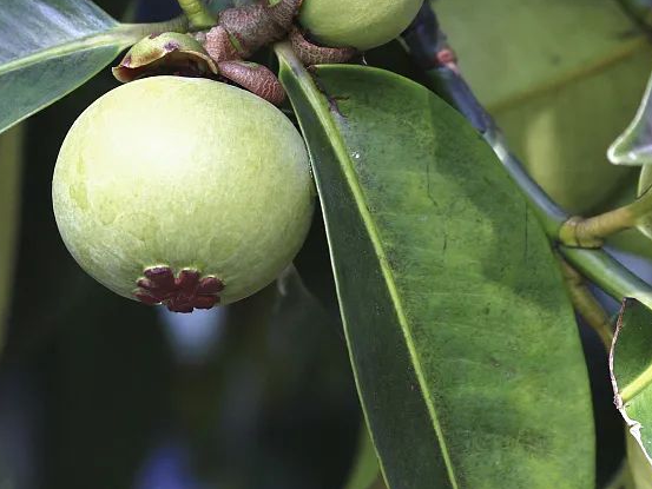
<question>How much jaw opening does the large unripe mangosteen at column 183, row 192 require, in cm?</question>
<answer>Probably around 6 centimetres.</answer>
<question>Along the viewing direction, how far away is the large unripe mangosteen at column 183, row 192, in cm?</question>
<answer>42 centimetres.</answer>
